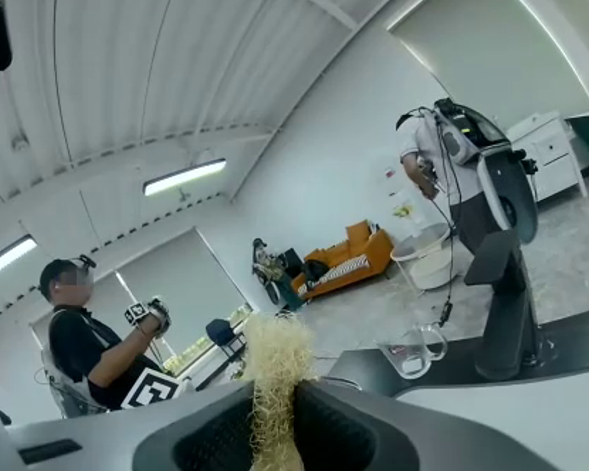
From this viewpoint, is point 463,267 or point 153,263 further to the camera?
point 153,263

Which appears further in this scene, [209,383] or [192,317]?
[192,317]

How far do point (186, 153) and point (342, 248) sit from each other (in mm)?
2535

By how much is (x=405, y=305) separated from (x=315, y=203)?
7.205 feet

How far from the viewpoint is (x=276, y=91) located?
108.84 inches

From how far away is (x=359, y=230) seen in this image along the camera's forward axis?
10.243 feet

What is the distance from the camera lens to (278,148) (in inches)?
140.70

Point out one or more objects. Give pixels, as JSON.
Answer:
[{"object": "scrubber", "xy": [276, 410]}]

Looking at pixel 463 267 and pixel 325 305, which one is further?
pixel 325 305

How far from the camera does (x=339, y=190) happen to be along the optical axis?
320.3 centimetres

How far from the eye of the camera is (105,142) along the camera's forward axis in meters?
1.587

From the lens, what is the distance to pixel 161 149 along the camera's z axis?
2116 millimetres

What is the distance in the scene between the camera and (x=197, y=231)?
4065mm

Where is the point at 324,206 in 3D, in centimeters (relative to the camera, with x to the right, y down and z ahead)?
(47.5, -47.0, 347.2)

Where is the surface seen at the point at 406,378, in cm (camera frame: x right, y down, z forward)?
(20.3, 23.9, 30.0)

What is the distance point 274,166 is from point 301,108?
108.1cm

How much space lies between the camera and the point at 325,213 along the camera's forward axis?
3.495 m

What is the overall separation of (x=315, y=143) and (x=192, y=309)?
3.446 meters
